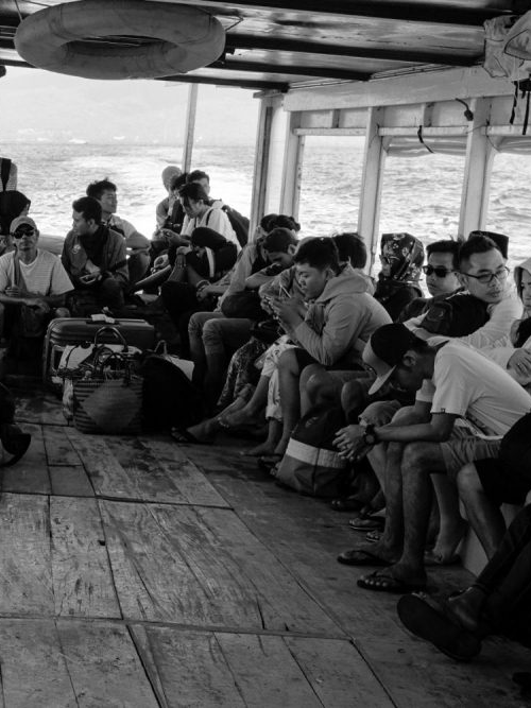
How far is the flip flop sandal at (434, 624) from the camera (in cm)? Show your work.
Edge pixels: (399, 599), (480, 650)
Real size: about 29.8 cm
Size in pixels = sqrt((480 - 399)^2 + (650 - 599)^2) = 96 px
Focal length: about 1140 px
Distance from the camera = focal length * real size / size in pixels = 1140 * 29.8 / 96 = 353.9 cm
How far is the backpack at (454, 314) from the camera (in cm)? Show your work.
Edge pixels: (423, 316), (490, 316)
Real size: about 32.2 cm
Size in pixels = 490 - 423 = 67 px
Distance from the camera = focal length * real size / size in pixels = 1140 * 32.2 / 67 = 547.9 cm
